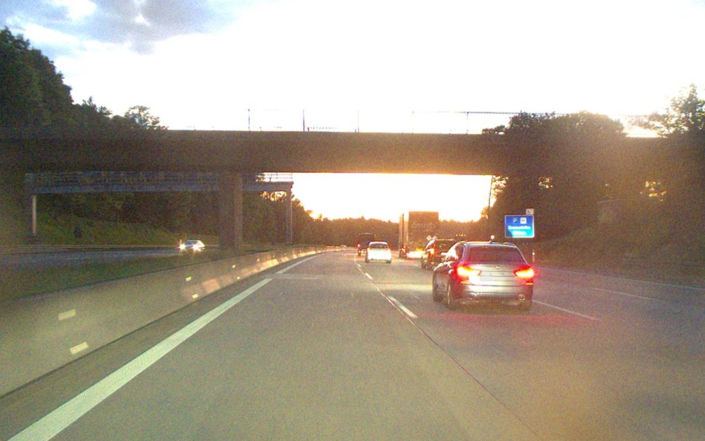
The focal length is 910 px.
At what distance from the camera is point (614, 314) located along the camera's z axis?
1854 cm

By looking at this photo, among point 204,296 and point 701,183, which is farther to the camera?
point 701,183

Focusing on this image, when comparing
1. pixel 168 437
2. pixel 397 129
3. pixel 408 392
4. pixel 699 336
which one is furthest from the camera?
pixel 397 129

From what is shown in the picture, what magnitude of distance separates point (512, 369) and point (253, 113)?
113ft

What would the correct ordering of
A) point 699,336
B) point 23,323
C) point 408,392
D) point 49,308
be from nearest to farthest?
point 408,392 < point 23,323 < point 49,308 < point 699,336

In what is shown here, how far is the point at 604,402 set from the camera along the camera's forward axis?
8508 mm

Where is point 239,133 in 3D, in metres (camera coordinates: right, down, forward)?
(-5.44, -3.98, 43.67)

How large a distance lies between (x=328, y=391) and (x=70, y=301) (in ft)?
14.2

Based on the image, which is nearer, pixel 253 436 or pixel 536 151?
pixel 253 436

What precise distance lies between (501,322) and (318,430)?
10010 mm

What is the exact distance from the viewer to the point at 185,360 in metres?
10.9

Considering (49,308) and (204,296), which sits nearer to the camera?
(49,308)

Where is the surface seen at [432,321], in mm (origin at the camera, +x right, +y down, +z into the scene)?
(1452, 1745, 16550)

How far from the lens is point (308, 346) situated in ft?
40.6

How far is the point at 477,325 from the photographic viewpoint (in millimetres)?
15891

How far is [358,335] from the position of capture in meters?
14.0

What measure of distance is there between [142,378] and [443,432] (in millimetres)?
3801

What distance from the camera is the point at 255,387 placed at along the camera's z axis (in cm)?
911

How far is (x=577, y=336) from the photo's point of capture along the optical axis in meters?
14.3

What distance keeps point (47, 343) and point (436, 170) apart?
39.6 metres

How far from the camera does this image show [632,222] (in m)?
69.2

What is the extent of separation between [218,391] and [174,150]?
37340 mm

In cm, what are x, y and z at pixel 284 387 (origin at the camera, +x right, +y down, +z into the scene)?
(-68, 160, 914)
